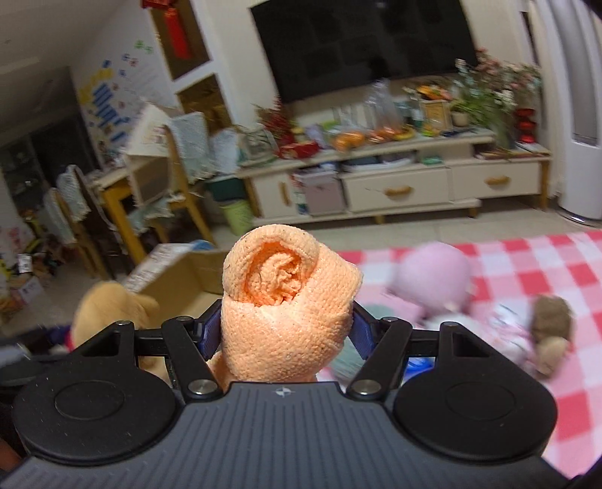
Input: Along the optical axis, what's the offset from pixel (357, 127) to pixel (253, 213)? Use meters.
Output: About 0.50 m
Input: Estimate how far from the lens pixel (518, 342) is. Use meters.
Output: About 0.19 m
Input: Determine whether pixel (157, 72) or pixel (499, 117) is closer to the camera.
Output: Pixel (499, 117)
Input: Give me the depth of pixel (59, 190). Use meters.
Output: About 1.57 m
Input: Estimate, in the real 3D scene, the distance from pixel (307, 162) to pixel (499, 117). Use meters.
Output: About 0.98 m
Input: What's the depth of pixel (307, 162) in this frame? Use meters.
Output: About 1.31 m
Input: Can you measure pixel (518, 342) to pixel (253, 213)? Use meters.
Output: About 1.63 m
